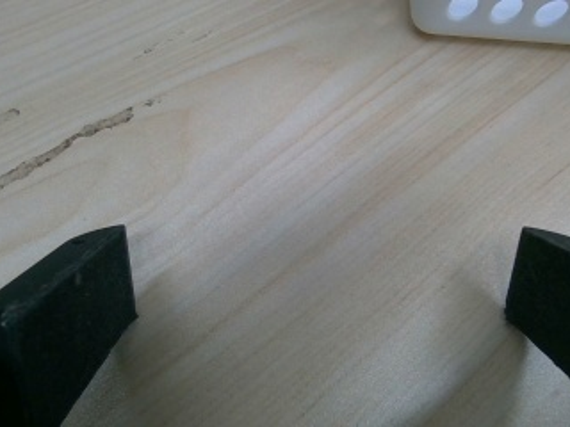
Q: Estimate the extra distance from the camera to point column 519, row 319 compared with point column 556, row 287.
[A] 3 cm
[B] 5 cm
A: [A]
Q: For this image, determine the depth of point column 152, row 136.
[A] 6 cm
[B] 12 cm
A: [B]
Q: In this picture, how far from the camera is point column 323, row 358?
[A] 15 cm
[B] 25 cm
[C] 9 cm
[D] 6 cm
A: [C]
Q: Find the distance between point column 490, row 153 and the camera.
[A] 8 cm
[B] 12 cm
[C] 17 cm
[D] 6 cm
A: [B]
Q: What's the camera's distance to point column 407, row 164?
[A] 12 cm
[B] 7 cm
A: [A]
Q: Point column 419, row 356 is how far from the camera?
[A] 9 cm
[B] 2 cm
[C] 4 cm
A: [A]
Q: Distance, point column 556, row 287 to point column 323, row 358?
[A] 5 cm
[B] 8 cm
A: [A]
